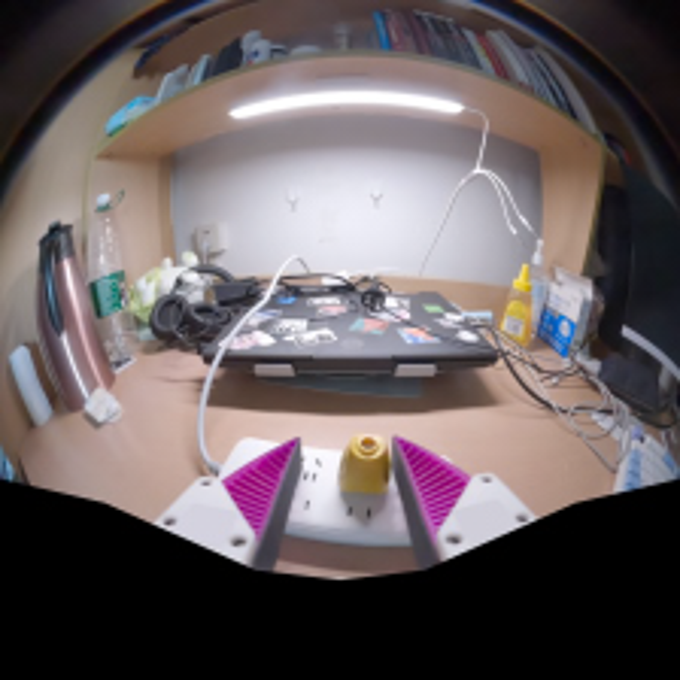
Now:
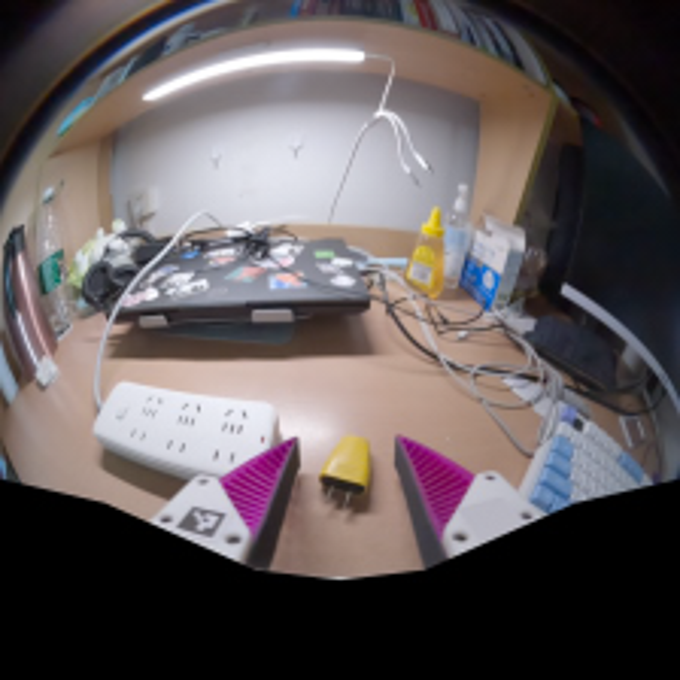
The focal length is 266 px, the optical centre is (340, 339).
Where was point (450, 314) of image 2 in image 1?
[542, 362]
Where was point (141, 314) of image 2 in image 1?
[257, 360]
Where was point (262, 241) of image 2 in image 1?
[378, 293]
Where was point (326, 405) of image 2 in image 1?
[475, 453]
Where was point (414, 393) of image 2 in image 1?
[536, 435]
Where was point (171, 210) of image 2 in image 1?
[243, 251]
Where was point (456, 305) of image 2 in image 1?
[542, 353]
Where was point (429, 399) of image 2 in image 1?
[547, 438]
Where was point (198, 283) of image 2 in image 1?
[322, 332]
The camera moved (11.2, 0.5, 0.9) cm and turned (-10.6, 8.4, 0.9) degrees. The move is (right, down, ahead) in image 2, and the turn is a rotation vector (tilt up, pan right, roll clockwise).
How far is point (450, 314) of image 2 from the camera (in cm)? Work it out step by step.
Same point in image 1: (542, 362)
Lens distortion: too large to triangulate
Estimated depth ≈ 40.0 cm
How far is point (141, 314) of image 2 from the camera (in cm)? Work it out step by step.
Same point in image 1: (257, 360)
Lens distortion: too large to triangulate
Estimated depth ≈ 25.5 cm
